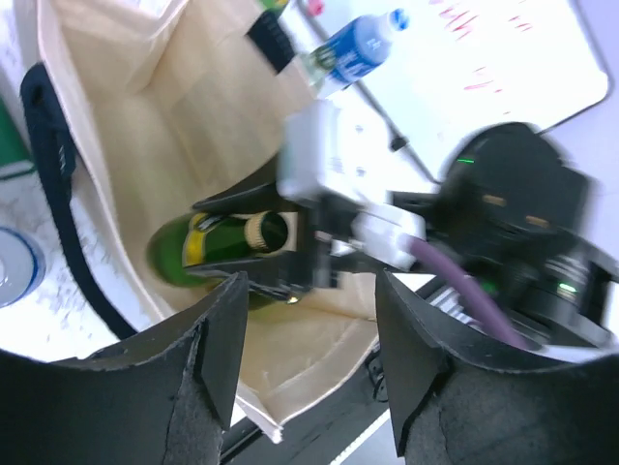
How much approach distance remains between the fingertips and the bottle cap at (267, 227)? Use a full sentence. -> Along the tool axis, the bottle cap at (267, 227) sits beyond the tool tip by 8.0 cm.
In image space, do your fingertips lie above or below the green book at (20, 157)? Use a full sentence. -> The fingertips appear below the green book at (20, 157) in the photo.
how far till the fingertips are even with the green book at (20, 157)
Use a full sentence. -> For the fingertips to be even with the green book at (20, 157), the arm must advance 19.3 cm.
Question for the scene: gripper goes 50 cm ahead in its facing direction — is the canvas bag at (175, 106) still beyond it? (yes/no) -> No
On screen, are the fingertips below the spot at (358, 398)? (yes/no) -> No.
